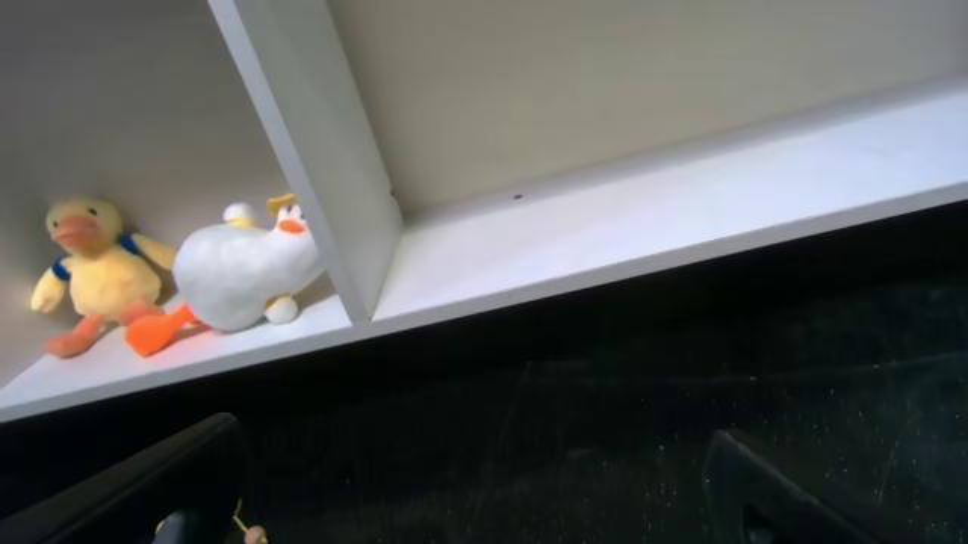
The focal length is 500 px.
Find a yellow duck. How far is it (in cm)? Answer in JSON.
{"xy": [106, 272], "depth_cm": 41.1}
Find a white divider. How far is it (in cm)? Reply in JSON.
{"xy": [280, 30], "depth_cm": 29.2}
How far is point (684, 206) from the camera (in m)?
0.35
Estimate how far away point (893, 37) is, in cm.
44.8
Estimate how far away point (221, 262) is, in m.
0.33
